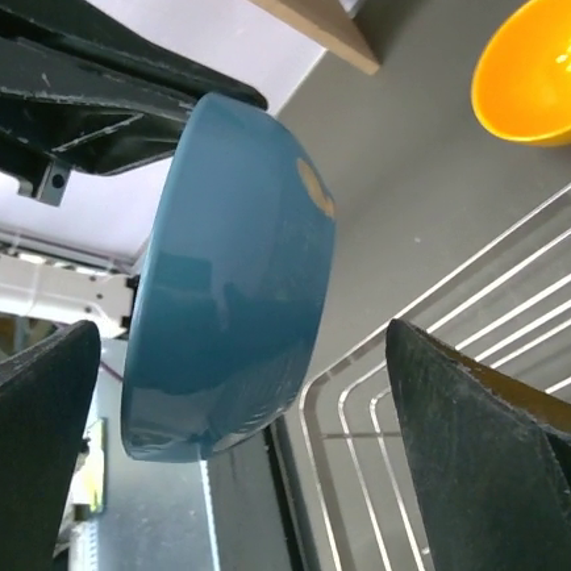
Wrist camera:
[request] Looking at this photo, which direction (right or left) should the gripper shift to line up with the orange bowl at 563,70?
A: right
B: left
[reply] A
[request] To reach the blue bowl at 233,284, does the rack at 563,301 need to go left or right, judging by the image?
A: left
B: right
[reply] A
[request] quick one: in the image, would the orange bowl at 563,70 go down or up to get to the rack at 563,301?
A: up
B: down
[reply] B
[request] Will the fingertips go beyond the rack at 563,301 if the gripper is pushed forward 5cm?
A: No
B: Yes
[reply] A
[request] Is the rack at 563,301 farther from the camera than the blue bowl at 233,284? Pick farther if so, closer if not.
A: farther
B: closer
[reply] A
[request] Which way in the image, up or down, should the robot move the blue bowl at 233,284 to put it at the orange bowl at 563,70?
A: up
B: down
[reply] A
